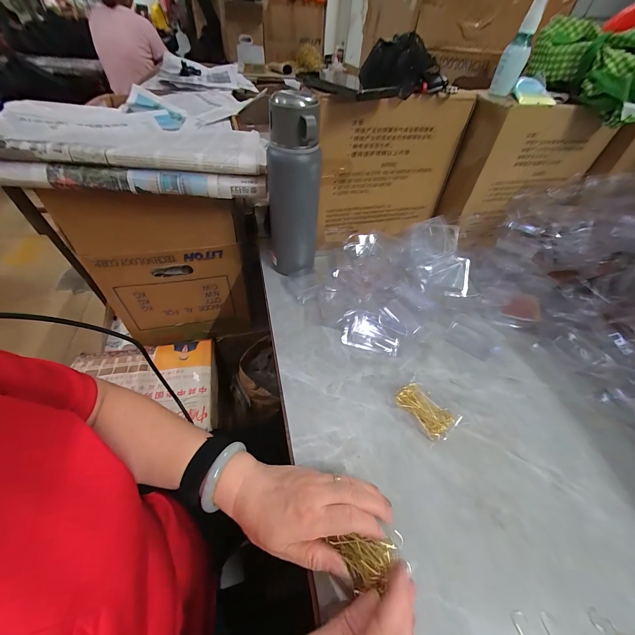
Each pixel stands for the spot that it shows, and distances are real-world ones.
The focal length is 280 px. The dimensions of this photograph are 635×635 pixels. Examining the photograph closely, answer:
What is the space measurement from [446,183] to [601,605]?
0.622 m

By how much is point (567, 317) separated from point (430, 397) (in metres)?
0.330

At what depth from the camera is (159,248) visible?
1.934 feet

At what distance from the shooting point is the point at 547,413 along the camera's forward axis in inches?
14.92

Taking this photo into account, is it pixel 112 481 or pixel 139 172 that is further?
pixel 139 172

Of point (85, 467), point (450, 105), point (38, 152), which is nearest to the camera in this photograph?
point (85, 467)

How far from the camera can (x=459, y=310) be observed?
18.98 inches

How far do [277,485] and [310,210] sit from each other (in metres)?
0.383

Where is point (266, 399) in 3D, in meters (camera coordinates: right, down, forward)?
(-0.133, 0.213, 0.717)

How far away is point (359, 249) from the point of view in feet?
1.826

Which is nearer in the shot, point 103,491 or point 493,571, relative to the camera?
point 103,491

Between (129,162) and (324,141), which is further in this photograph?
(324,141)

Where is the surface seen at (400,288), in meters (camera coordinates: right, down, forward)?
(0.144, -0.051, 0.482)

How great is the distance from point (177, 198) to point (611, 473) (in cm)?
76.4

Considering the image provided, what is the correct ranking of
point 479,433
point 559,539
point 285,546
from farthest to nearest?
point 479,433 > point 559,539 > point 285,546

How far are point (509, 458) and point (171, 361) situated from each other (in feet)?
2.373

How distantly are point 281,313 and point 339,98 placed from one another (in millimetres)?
344

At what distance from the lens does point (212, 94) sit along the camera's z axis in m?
0.962

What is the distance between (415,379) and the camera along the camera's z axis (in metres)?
0.400

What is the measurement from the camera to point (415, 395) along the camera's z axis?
1.228ft

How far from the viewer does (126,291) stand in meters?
0.658

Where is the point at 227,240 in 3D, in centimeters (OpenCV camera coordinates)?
(-20.0, -17.1, 61.7)

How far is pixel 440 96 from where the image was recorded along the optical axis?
451mm
